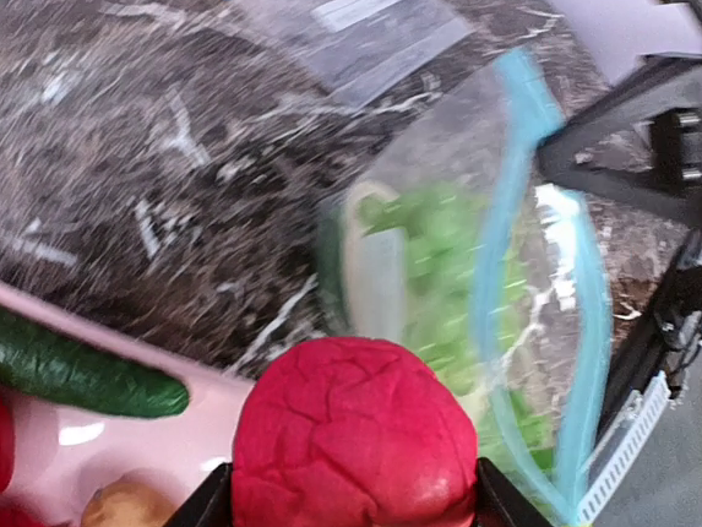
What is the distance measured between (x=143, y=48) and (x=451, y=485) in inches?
13.91

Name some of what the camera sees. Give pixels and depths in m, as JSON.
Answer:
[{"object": "dark green cucumber", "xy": [66, 370], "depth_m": 0.181}, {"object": "pinkish-red round toy vegetable", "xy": [353, 441], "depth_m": 0.075}]

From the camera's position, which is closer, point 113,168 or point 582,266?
point 582,266

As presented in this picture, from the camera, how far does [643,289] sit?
44.2 centimetres

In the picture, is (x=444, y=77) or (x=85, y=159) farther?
(x=444, y=77)

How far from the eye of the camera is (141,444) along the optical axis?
0.718 feet

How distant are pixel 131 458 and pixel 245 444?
190mm

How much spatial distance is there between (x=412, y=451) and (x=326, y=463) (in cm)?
1.6

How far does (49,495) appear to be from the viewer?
18.3 cm

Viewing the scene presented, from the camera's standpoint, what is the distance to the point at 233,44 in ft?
1.02

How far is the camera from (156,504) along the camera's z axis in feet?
0.60

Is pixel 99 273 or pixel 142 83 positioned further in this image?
pixel 142 83

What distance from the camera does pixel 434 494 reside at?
0.07 m

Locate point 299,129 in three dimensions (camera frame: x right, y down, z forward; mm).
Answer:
(-40, -104, 313)

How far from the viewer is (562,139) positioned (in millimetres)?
140

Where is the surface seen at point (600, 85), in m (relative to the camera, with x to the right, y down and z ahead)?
(0.390, -0.276, 0.534)

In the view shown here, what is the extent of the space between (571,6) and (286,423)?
30.32 inches

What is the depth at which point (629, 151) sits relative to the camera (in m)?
0.51
